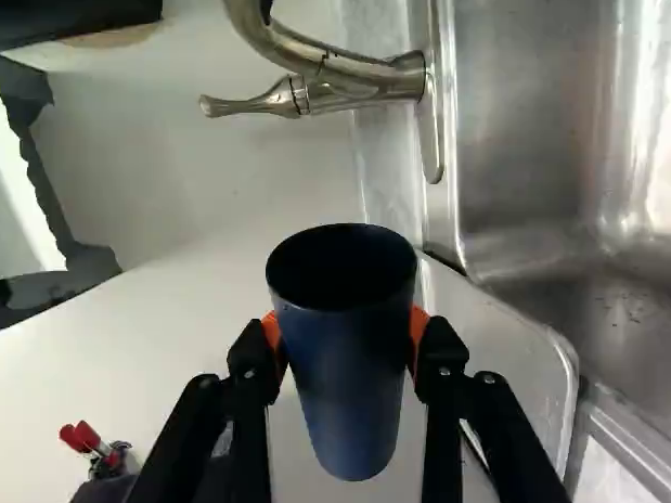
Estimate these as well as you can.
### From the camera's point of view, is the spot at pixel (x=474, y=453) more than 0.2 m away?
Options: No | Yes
Yes

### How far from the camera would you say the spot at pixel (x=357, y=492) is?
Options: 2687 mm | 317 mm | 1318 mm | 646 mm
317 mm

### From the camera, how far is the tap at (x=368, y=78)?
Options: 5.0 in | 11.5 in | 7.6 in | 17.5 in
11.5 in

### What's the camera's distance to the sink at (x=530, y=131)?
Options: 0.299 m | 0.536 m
0.299 m

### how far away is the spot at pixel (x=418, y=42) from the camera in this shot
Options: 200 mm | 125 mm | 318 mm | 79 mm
318 mm

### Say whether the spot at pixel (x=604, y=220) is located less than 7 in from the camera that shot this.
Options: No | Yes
No

